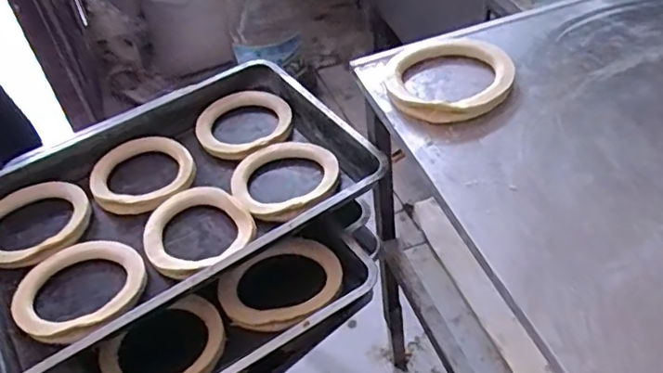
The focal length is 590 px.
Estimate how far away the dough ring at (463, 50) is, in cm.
84.0
